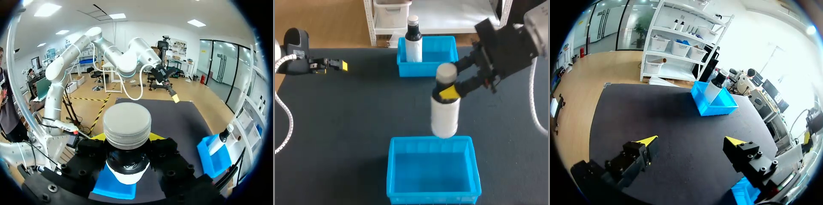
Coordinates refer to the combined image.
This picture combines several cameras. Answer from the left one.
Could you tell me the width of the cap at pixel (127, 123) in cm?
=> 4.1
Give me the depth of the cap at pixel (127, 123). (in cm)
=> 7.5
